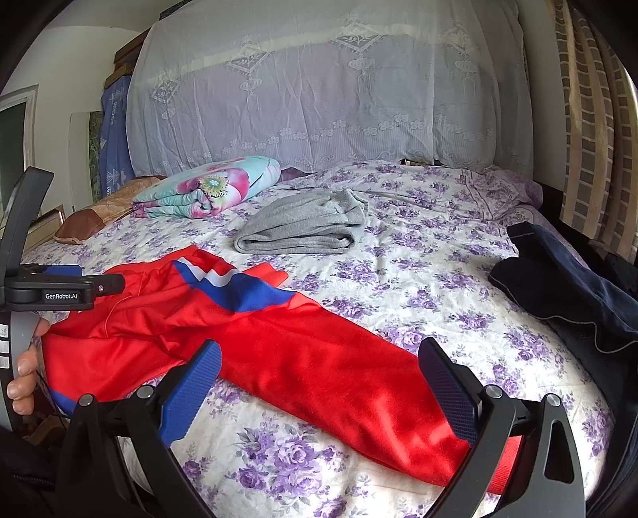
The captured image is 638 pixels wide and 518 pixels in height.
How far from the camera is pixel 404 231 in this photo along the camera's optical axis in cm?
51.2

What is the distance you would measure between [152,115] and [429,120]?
1252 mm

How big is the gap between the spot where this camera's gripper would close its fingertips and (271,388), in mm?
86

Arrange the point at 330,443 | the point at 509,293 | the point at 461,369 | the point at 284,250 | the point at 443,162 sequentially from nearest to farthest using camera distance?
the point at 461,369 → the point at 330,443 → the point at 509,293 → the point at 284,250 → the point at 443,162

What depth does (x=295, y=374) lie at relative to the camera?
0.655 feet

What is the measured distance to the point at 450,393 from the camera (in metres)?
0.078

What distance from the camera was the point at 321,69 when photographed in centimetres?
69.5

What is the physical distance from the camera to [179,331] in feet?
0.766

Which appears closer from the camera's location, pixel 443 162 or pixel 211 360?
pixel 211 360

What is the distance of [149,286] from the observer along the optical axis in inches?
12.44

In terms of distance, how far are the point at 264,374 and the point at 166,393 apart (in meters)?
0.135

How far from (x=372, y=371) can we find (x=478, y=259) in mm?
350

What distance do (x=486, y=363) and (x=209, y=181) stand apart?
0.721 meters

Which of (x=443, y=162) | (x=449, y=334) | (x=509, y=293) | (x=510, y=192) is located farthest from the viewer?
(x=443, y=162)

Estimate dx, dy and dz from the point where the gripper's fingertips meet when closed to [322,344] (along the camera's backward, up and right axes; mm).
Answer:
(-110, -37, 1)

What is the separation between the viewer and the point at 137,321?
0.673ft

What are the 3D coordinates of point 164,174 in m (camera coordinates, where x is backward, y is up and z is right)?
(-1.012, 0.503, -0.809)

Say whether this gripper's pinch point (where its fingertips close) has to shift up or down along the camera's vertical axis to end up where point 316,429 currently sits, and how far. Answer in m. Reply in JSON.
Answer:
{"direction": "down", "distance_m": 0.085}

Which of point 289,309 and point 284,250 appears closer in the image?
point 289,309

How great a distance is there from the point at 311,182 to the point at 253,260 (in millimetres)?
531

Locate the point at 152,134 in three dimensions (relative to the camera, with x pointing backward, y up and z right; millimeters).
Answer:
(-881, 691, -848)

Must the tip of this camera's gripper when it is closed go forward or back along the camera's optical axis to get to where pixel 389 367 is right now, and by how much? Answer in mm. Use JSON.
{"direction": "forward", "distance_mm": 70}

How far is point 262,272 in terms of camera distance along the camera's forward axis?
344mm

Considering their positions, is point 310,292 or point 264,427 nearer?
point 264,427

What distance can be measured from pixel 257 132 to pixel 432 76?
28.03 inches

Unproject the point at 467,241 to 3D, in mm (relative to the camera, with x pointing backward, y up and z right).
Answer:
(-486, 69, 335)

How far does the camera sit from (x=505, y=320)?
252 millimetres
